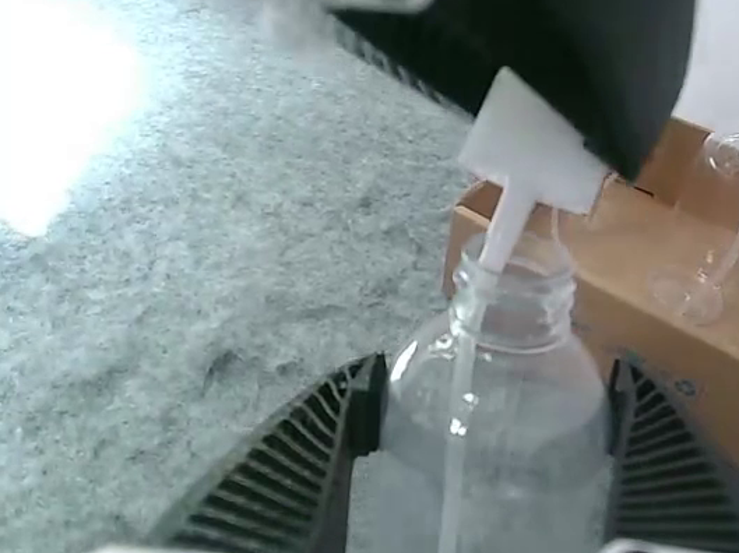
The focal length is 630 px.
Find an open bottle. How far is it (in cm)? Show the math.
Pixel: (489, 469)
Edge pixels: (387, 399), (608, 421)
Size in the image = √((608 - 387)² + (421 - 399)²) = 222 px
True size ≈ 4.2 cm
Distance = focal length × true size / size in the image = 630 × 4.2 / 222 = 11.9 cm
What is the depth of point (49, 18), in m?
0.479
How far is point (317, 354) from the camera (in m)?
0.273
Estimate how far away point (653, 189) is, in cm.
37.9
